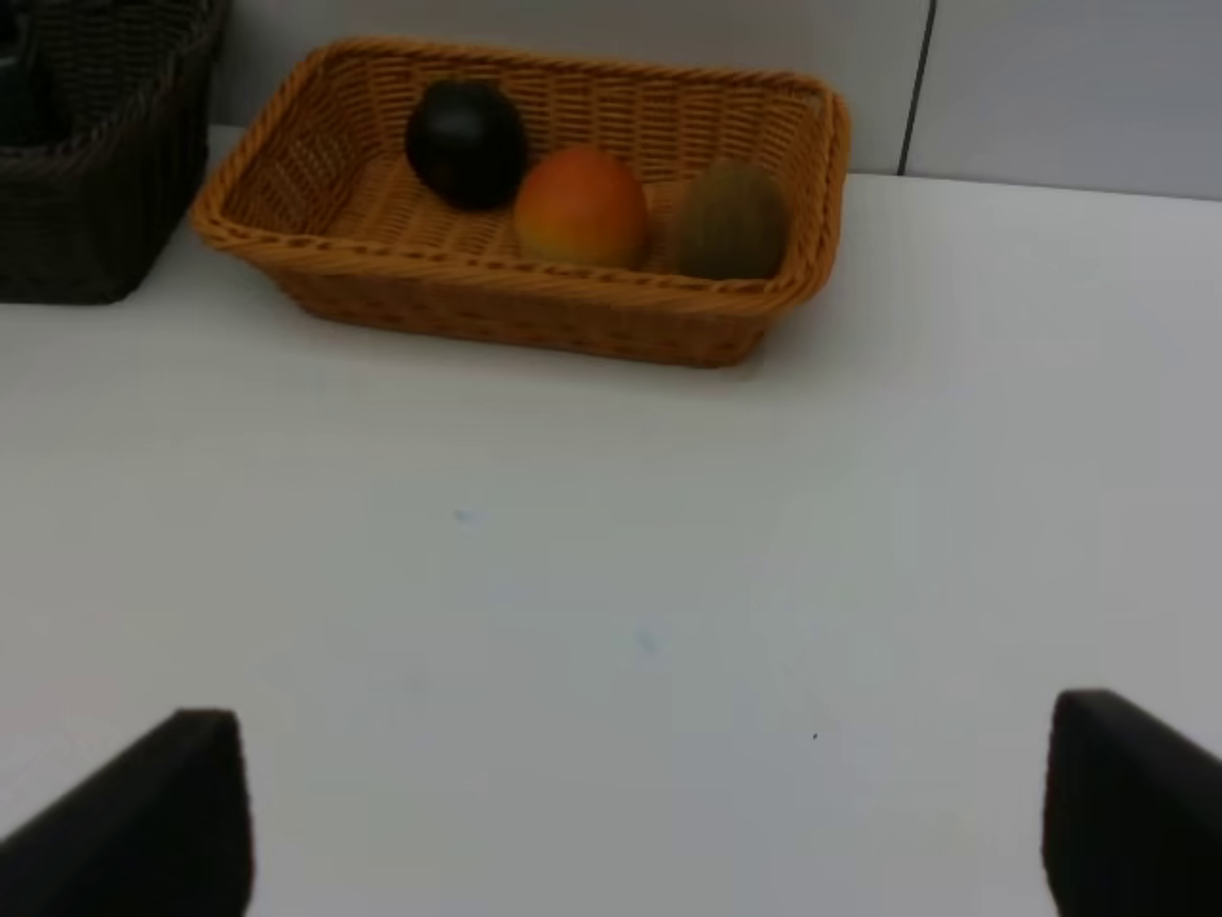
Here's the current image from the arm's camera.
To get the dark basket at 94,172 to the horizontal middle of the wrist-camera image, which way does it need to be moved sideways?
Right.

Reply with right or left: which side of the light basket at 516,316 is the dark basket at 94,172 on in the image?
Left.

Which way must the mangosteen move to reach the dark basket at 94,172, left or right?
Left.

To be placed on the light basket at 516,316, does the dark basket at 94,172 have to go down or up in the frame?
Down.

In the image, should the light basket at 516,316 move up or down to reach the mangosteen?
Up.

Estimate the width of the mangosteen: is it above 4cm?
Yes.

